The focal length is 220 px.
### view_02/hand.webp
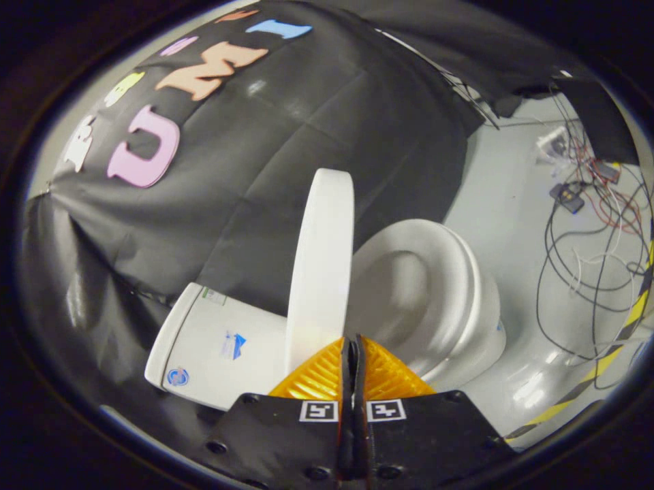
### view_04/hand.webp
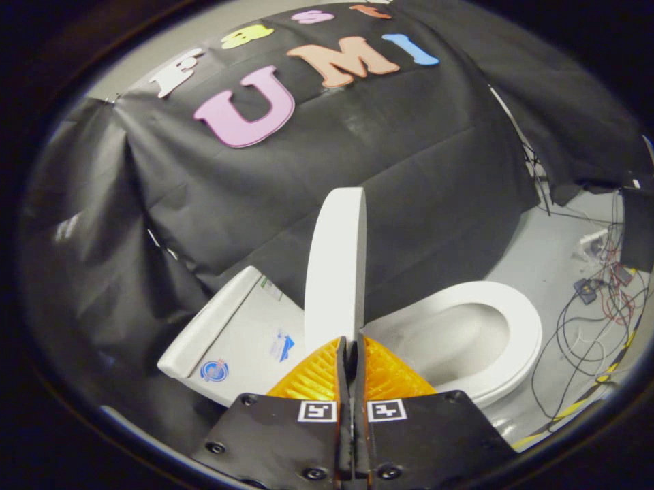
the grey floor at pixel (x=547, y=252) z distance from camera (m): 0.66
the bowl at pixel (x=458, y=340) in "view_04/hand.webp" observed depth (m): 0.37
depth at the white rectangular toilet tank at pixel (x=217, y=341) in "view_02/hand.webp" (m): 0.36
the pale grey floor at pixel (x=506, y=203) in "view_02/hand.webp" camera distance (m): 0.62
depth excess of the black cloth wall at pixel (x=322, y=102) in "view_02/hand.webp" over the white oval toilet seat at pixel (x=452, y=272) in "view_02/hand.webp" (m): 0.35
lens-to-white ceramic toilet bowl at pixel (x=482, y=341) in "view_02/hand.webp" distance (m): 0.19
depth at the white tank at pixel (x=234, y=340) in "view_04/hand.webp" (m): 0.30
